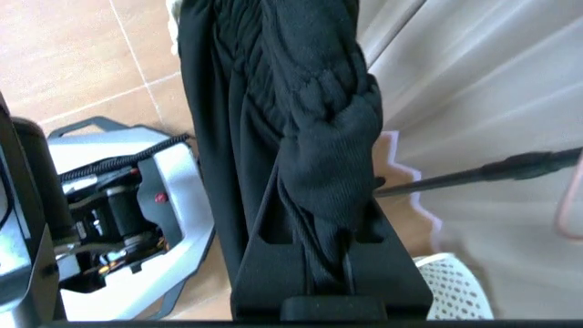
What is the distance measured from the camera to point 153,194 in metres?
0.776

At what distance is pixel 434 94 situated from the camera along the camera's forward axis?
0.916 meters

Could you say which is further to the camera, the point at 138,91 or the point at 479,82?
the point at 138,91

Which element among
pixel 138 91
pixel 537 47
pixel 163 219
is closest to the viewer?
pixel 537 47

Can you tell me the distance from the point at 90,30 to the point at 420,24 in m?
1.097

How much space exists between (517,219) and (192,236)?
929mm

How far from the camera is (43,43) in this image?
38.92 inches

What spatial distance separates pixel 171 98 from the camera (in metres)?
1.044

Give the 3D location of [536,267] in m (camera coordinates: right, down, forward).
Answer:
(0.703, 0.297, 0.821)

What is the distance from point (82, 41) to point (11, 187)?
99.9 centimetres

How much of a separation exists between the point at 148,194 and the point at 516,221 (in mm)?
1044

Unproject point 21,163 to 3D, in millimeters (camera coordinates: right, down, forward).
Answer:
(-263, 0, 280)

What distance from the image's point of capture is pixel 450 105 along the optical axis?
0.886 metres

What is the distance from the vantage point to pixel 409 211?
1.160 meters

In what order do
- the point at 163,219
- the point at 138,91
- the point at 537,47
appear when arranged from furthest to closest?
the point at 138,91, the point at 163,219, the point at 537,47

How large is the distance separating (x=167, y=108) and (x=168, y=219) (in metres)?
0.444

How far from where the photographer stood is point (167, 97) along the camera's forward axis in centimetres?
104.2

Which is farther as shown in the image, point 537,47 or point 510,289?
point 510,289

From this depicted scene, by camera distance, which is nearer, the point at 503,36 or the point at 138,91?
the point at 503,36

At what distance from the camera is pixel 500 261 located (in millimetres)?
907

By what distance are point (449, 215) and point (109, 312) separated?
1.136m

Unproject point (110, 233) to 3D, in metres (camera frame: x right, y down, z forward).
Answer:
(-0.479, 0.187, 0.771)

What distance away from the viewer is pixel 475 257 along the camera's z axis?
973 millimetres
